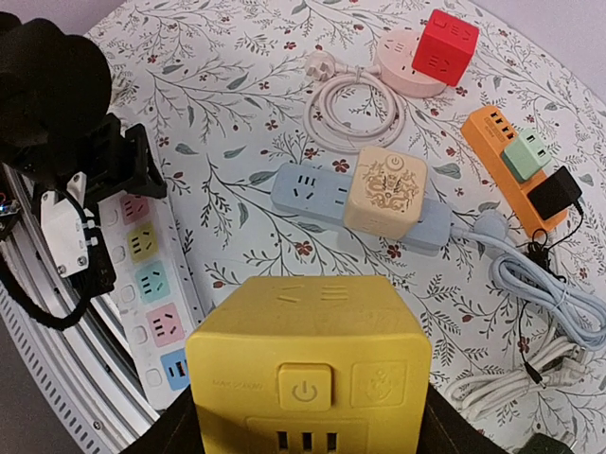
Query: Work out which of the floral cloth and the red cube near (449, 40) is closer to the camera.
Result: the red cube
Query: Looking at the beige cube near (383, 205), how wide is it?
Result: 5 centimetres
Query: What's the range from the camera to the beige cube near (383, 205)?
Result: 23 centimetres
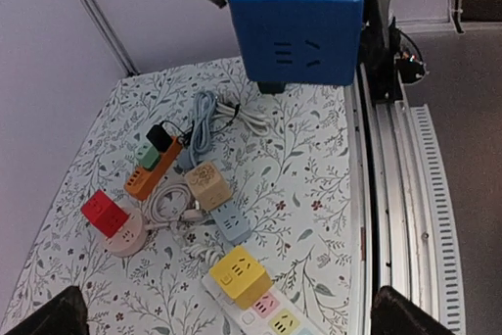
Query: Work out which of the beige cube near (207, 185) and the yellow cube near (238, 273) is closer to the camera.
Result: the yellow cube
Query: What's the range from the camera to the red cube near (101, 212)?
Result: 57 centimetres
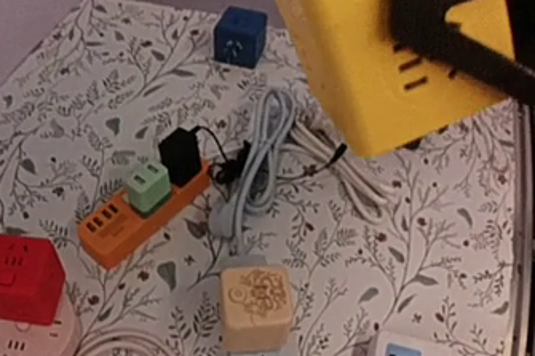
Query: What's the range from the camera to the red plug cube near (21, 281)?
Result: 45 centimetres
